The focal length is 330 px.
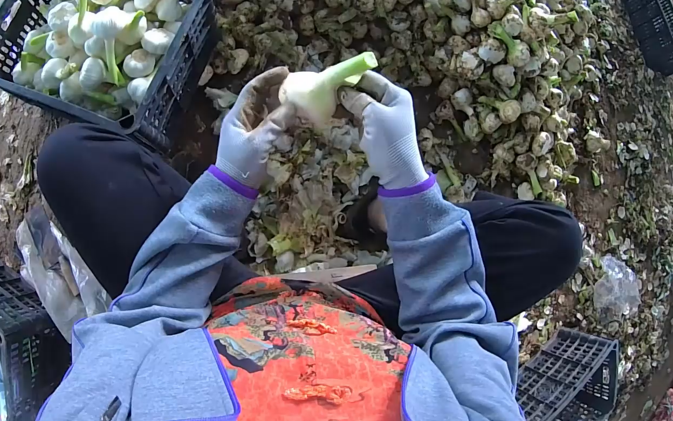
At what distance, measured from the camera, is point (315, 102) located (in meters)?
0.342

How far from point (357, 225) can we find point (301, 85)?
441mm

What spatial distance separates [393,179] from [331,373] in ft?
0.669

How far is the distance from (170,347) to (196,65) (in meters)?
0.582

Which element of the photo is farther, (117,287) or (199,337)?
(117,287)

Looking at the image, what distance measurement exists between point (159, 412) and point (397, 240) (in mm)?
295

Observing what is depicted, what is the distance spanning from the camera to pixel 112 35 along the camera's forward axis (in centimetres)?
37.7

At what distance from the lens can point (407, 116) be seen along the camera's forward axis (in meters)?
0.340

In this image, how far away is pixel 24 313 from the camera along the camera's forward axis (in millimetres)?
437

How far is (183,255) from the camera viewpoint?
1.096ft

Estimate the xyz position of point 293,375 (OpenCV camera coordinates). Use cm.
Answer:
(-2.9, 13.1, 23.8)

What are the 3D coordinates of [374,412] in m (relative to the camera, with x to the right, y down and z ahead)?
(0.034, 0.149, 0.213)

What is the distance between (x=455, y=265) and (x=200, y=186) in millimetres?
293

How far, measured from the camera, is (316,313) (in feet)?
1.112

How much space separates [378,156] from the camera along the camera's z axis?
1.113 feet

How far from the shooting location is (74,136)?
29.0cm

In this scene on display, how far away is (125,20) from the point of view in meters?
0.370

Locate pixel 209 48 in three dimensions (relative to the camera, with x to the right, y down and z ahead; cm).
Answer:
(-27.0, -35.6, 62.7)

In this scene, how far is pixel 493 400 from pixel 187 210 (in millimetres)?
349
